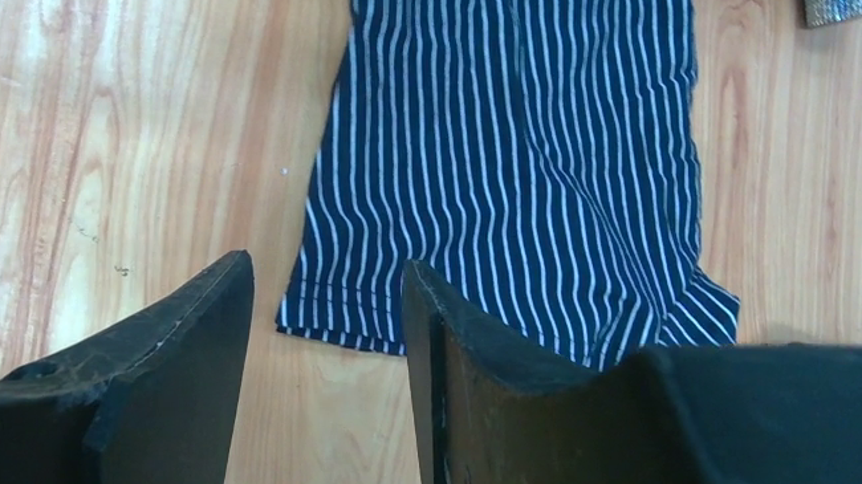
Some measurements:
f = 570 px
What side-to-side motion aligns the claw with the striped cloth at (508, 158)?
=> right by 0.071m
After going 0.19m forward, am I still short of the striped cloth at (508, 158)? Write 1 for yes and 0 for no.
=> 0
